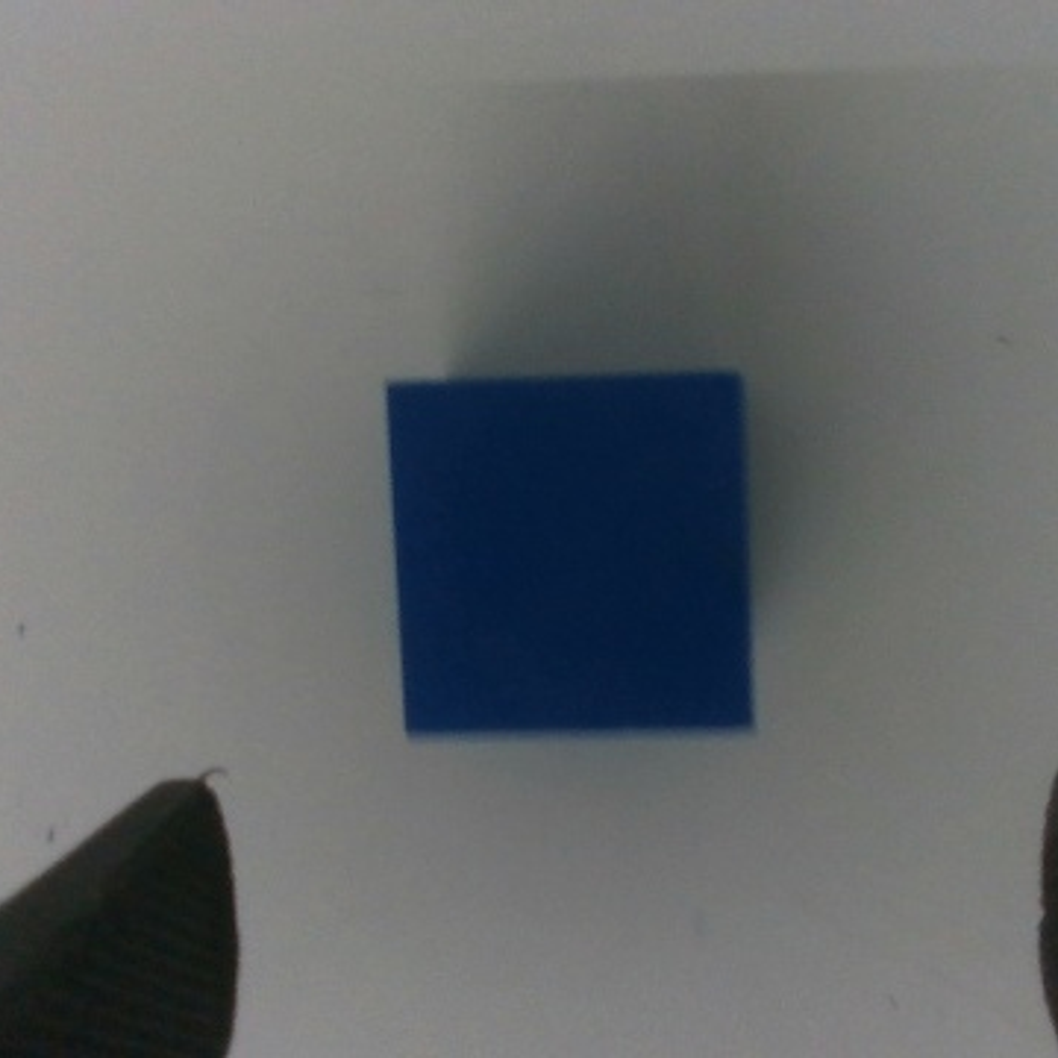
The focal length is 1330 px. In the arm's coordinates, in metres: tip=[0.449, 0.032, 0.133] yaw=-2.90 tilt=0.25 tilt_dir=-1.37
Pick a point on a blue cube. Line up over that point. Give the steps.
Blue cube: at (568, 553)
Where the gripper would land: (617, 696)
Gap right in the image ≈ -0.006 m
Gap up in the image ≈ 0.020 m
Image right, in the arm's axes = (cos(yaw), sin(yaw)) = (cos(-2.90), sin(-2.90)) = (-0.971, -0.239)
Image up, in the arm's axes = (-sin(yaw), cos(yaw)) = (0.239, -0.971)
Move = gap right × image right + gap up × image up = -0.006 × (-0.971, -0.239) + 0.020 × (0.239, -0.971) = (0.011, -0.018) m
Goal = tip + move = (0.449, 0.032) + (0.011, -0.018) = (0.460, 0.014) m
Distance to move = √(0.011² + (-0.018)²) = 0.021 m
Lined up before the move (within 0.02 m)? 0.021 ≥ 0.02, so no
